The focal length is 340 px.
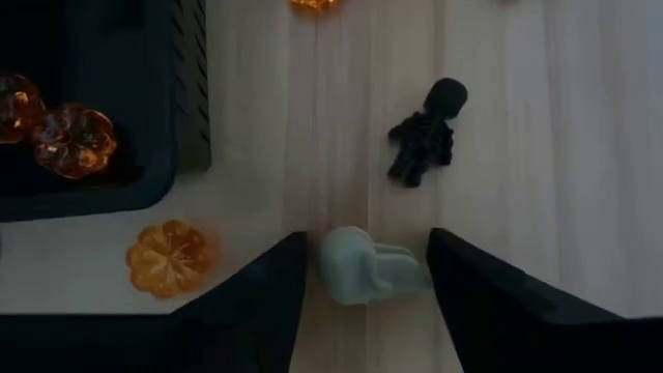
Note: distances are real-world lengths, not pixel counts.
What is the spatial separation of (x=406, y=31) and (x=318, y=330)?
0.333 ft

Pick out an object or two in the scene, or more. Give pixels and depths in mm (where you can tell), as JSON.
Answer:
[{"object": "table", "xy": [538, 155], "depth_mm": 109}, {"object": "cream-white trinket", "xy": [365, 266], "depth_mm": 93}, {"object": "orange pumpkin", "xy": [170, 257], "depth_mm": 99}, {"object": "black mesh basket", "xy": [124, 170]}]

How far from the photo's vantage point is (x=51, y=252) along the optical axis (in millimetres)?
110

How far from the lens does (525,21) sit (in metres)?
0.111

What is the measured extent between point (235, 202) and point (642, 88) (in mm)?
138

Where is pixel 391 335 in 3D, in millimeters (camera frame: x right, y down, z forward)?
(18, 46, 107)

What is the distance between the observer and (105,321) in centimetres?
3.6

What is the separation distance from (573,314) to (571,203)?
0.064 m

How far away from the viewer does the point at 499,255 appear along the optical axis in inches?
4.23

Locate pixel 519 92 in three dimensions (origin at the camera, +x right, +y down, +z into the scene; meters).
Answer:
(0.061, -0.032, 0.110)

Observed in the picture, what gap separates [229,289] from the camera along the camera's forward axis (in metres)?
0.067

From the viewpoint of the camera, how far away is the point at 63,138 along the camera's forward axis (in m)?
0.102

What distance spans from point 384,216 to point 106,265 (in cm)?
9.2

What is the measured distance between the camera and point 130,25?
112 millimetres

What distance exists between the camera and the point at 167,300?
0.108 metres
